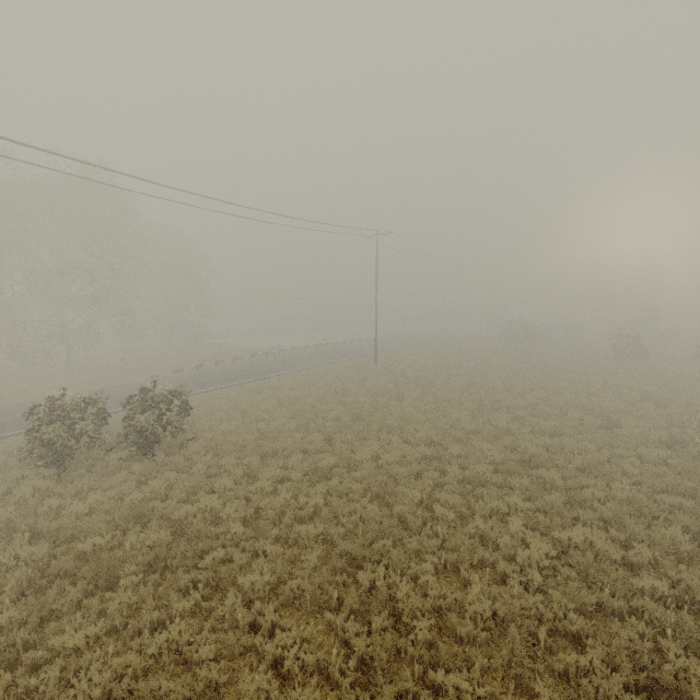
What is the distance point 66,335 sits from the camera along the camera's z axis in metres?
32.5

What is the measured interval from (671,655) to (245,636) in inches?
263

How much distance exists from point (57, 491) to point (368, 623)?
10590 millimetres

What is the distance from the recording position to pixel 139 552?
821 cm

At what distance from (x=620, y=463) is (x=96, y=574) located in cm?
1569

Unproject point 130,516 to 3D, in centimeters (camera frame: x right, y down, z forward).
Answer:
(-580, 441, 926)

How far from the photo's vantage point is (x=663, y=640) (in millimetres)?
5852

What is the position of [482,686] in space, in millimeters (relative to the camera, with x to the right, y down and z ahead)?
(2011, 5090, 5297)

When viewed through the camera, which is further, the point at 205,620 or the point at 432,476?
the point at 432,476

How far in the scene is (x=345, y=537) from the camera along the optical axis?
8961 mm

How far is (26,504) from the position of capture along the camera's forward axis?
10.5 meters

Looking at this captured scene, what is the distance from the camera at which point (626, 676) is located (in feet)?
17.4

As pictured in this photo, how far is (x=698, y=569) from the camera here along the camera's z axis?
7.75 metres

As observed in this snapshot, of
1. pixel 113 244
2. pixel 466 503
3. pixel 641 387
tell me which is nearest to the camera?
pixel 466 503

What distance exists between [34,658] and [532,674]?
795 centimetres

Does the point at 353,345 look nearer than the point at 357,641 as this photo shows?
No

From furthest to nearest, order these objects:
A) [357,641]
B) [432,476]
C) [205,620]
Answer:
[432,476] > [205,620] > [357,641]

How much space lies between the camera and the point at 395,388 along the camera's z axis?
22.8 meters

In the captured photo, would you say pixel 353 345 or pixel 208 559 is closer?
pixel 208 559

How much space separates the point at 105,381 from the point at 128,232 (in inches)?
572

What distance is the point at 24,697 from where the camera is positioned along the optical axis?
5.20 metres
